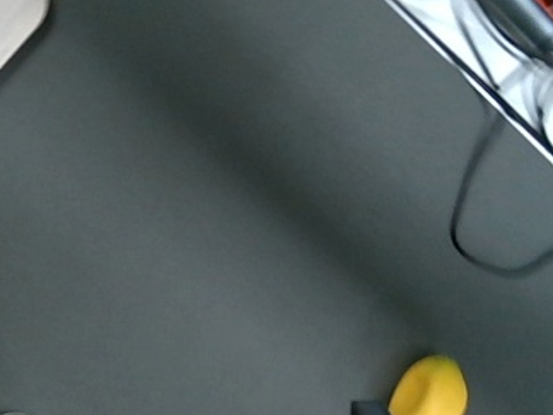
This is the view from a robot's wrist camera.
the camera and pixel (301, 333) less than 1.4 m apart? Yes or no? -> Yes
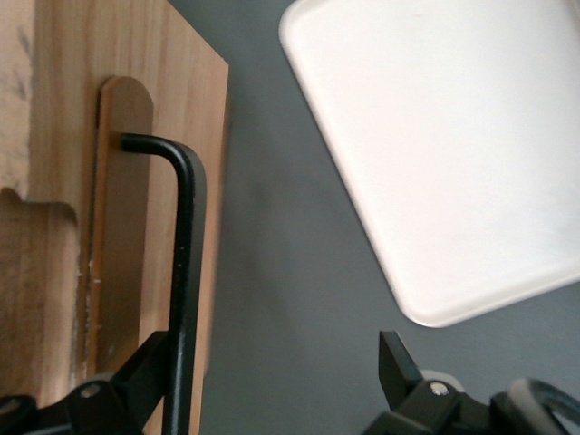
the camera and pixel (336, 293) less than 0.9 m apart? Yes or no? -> Yes
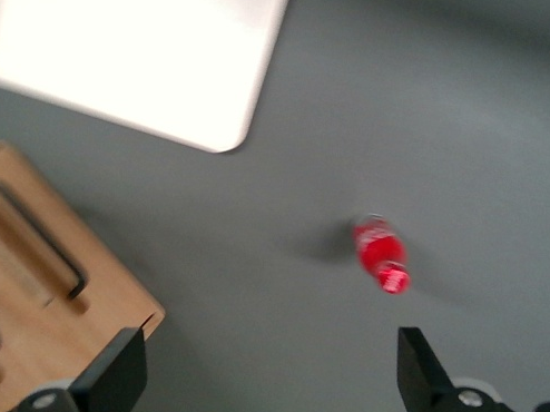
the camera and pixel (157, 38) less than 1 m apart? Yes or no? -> Yes
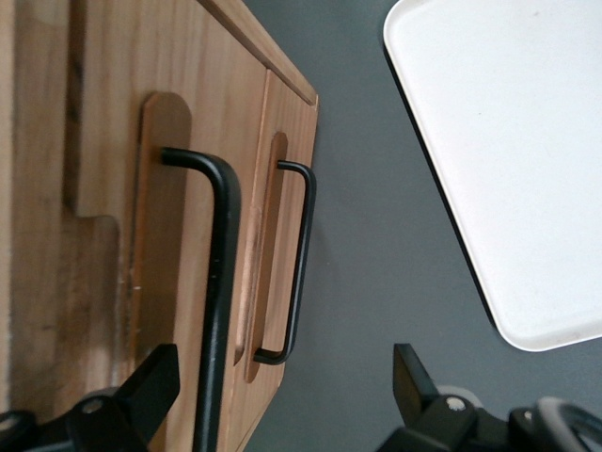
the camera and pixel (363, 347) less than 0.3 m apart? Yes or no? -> No
